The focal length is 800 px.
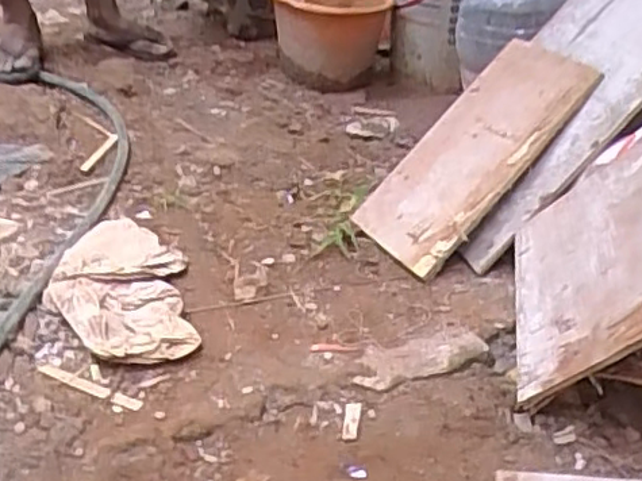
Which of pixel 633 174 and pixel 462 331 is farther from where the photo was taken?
pixel 462 331

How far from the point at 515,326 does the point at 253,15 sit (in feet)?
5.294

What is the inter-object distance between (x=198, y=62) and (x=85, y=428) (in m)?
1.455

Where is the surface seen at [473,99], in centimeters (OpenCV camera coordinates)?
(28.0, -25.9, 146.1)

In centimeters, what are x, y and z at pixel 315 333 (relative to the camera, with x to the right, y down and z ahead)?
(-0.8, 14.0, 122.0)

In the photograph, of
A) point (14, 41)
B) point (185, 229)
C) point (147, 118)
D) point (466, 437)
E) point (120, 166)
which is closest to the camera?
point (466, 437)

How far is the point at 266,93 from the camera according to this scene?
2.150 m

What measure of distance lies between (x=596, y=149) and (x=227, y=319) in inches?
25.06

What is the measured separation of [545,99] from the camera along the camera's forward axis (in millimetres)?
1315

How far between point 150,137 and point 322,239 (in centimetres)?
68.6

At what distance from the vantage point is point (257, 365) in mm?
1149

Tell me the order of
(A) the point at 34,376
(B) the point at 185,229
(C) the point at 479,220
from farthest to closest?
1. (B) the point at 185,229
2. (C) the point at 479,220
3. (A) the point at 34,376

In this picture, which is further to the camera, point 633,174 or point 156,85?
point 156,85

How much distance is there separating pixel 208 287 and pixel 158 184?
40.4cm

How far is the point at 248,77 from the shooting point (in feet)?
7.402

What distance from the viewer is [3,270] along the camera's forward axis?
1.373m

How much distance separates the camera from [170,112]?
6.643 ft

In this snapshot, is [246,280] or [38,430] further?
[246,280]

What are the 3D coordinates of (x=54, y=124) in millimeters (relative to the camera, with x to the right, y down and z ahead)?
(-663, -288, 2031)

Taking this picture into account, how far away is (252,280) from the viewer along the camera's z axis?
133.3 centimetres

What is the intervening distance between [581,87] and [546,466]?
634mm

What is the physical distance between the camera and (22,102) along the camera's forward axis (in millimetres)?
2069

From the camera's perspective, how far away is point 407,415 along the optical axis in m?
1.061
